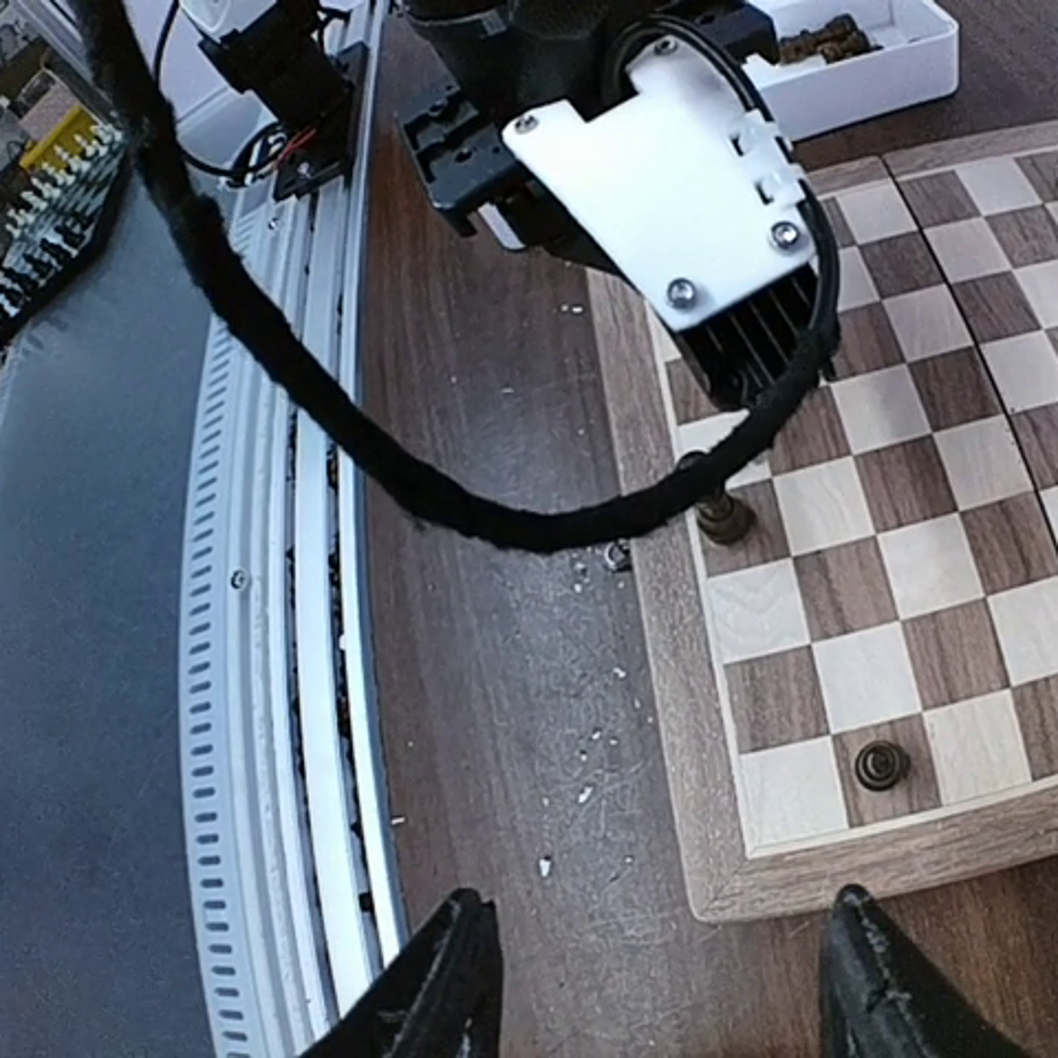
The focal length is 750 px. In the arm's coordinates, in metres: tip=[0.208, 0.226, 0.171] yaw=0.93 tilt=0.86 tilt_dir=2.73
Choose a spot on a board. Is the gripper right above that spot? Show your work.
Board: pixel (988, 578)
Spot straight below the gripper: (769, 871)
Gap right in the picture ≈ 0.078 m
Gap up in the picture ≈ 0.086 m
Picture right, in the arm's axes = (cos(yaw), sin(yaw)) = (cos(0.93), sin(0.93)) = (0.598, 0.802)
Picture up, in the arm's axes = (-sin(yaw), cos(yaw)) = (-0.802, 0.598)
Move = gap right * picture right + gap up * picture up = 0.078 * (0.598, 0.802) + 0.086 * (-0.802, 0.598) = (-0.022, 0.114) m
Target = tip + move = (0.208, 0.226) + (-0.022, 0.114) = (0.186, 0.340) m
Distance to move = sqrt((-0.022)^2 + 0.114^2) = 0.116 m
Lined up (within 0.02 m)? 0.116 >= 0.02, so no
